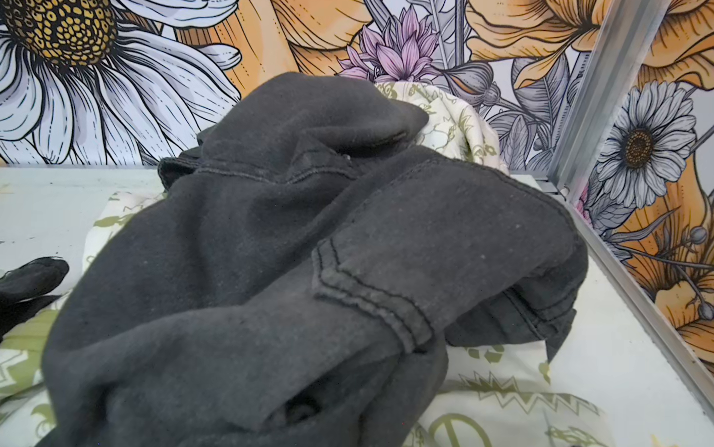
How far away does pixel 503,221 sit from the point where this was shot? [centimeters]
14.0 centimeters
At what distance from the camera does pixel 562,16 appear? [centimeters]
37.6 centimeters
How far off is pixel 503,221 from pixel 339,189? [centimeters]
7.6 centimeters
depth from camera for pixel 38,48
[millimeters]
402 millimeters
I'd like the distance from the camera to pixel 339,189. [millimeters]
165 millimeters
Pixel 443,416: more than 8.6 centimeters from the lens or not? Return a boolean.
true
